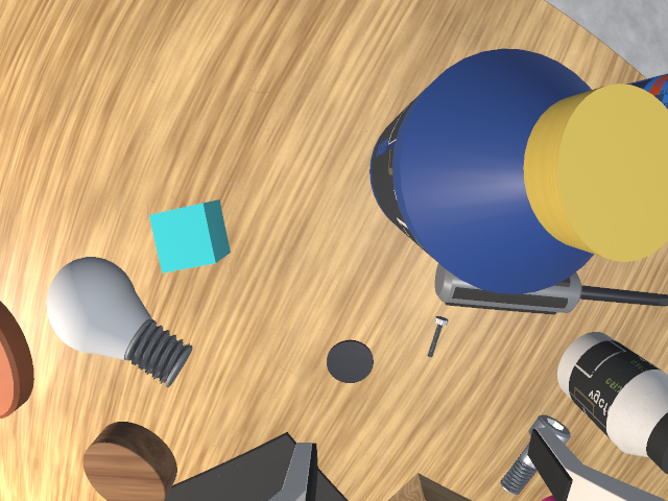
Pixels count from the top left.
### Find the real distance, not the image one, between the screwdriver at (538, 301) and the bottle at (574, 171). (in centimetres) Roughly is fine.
15

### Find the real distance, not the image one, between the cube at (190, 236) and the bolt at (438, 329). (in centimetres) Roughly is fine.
13

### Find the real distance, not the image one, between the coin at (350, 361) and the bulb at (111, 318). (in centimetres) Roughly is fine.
12

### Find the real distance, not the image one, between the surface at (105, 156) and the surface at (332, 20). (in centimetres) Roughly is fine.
14

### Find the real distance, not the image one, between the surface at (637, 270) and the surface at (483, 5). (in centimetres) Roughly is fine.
18

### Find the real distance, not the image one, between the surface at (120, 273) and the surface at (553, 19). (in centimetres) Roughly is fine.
26

